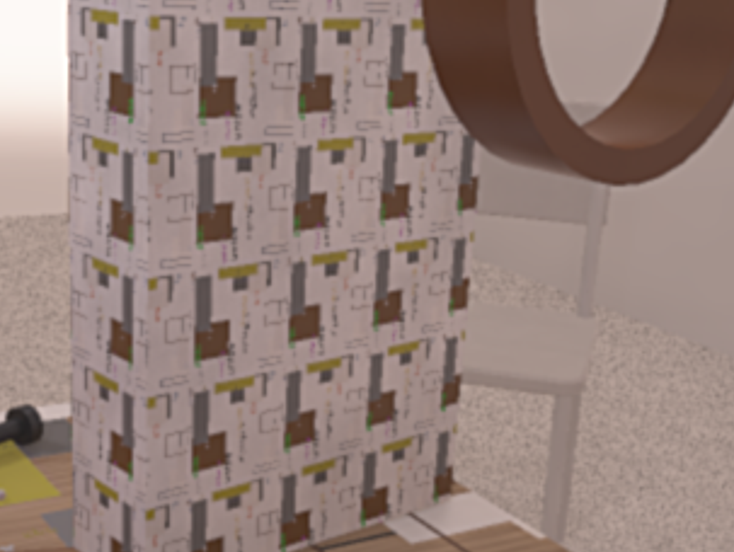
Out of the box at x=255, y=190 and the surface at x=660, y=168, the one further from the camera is the box at x=255, y=190.
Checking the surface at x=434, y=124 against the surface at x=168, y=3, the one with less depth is the surface at x=168, y=3.
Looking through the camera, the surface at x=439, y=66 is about 27.0 cm away.
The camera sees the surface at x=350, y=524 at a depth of 62.5 cm.
